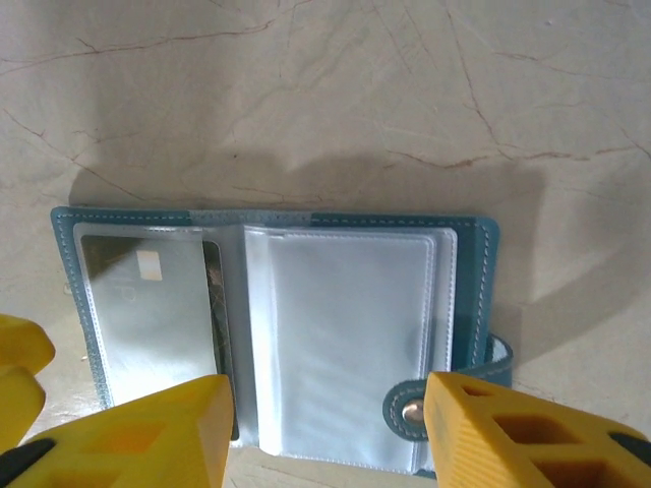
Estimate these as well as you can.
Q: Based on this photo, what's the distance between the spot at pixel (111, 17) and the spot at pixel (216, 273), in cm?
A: Approximately 9.0 cm
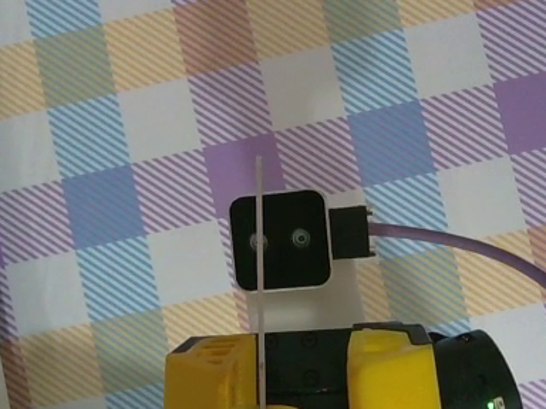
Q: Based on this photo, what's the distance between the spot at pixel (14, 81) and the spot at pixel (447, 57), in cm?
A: Approximately 52.8 cm
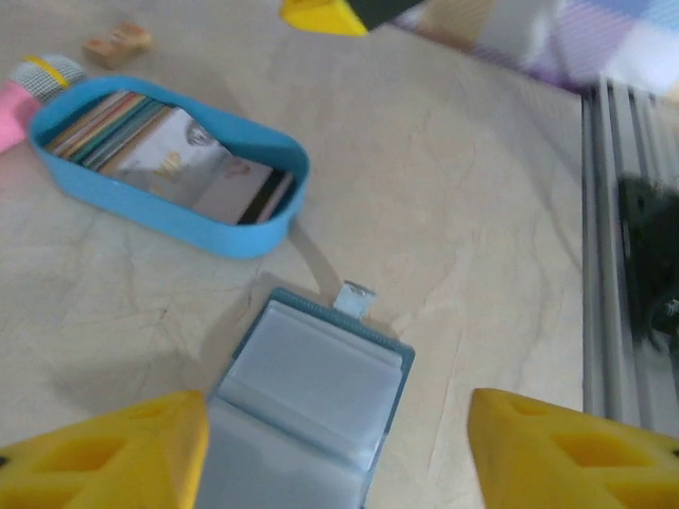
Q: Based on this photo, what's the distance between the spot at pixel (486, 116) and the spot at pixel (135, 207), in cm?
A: Approximately 38.0 cm
